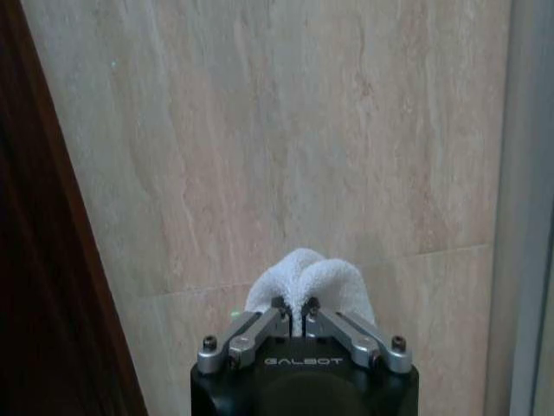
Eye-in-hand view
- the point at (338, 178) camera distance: 0.32 metres.
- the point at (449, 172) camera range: 0.31 metres.
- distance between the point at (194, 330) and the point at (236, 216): 0.14 metres.
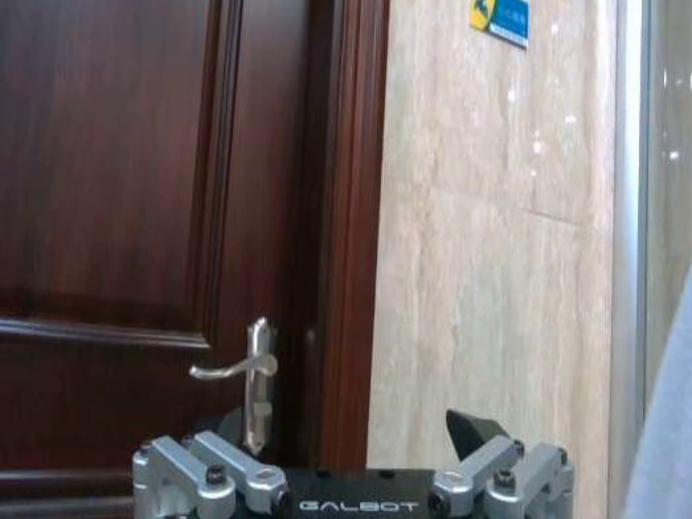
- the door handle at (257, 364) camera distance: 0.58 metres.
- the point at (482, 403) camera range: 0.65 metres.
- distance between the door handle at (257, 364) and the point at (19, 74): 0.40 metres.
